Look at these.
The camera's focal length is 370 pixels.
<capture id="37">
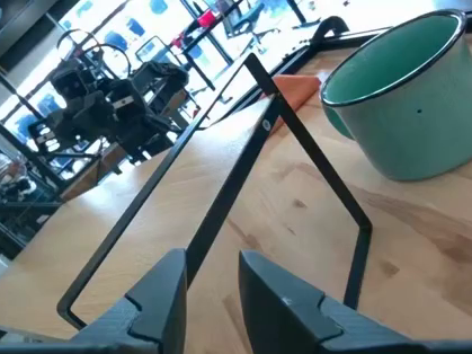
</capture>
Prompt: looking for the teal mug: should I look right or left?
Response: Right.

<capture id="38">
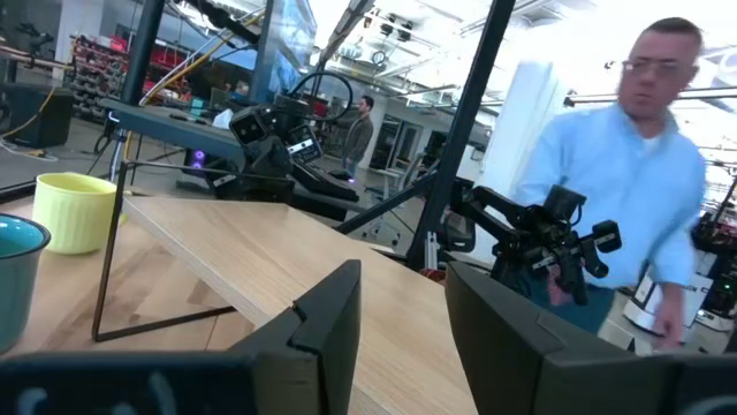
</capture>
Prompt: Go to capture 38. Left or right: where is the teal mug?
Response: Left.

